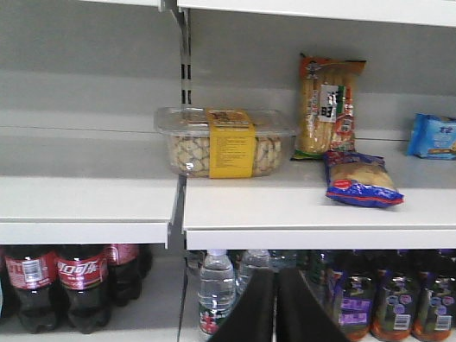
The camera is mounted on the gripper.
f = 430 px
A cursor meant for the snack packet near <358, 180> was placed on the yellow label near <232, 129> by mistake. Which direction, as seen in this photo, corrects it: right or left?

right

If I tell someone standing where the camera is to look left of the snack packet near <358, 180> to find the yellow label near <232, 129>, is that correct advice?

yes

